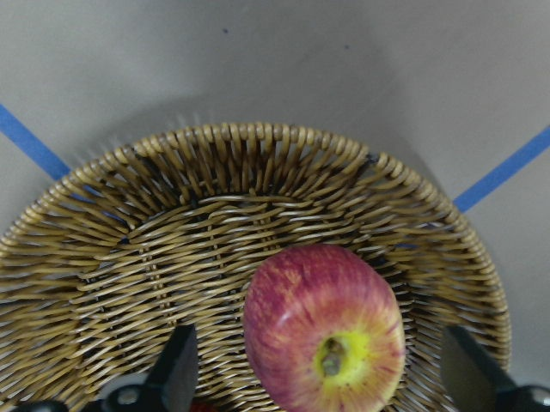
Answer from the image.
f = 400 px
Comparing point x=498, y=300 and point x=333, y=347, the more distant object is point x=498, y=300.
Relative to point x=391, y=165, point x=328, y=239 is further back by 0.033 m.
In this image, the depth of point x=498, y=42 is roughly 0.182 m.
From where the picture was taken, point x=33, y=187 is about 0.177 m away.
